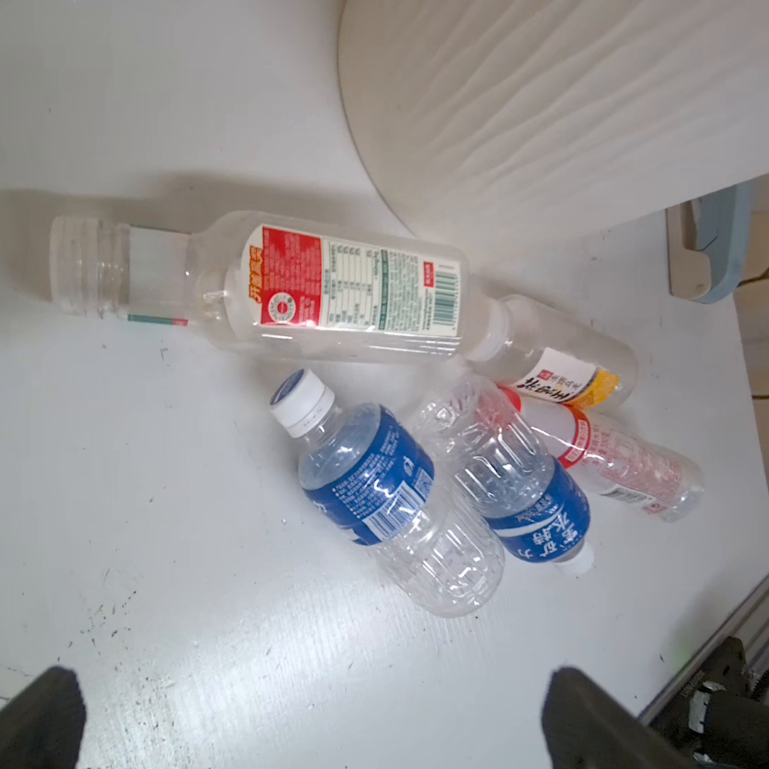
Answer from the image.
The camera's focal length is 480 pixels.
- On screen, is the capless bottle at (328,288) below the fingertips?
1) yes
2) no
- 2
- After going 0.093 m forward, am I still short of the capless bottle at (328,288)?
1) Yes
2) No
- 1
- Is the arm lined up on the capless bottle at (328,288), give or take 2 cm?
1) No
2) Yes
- 1
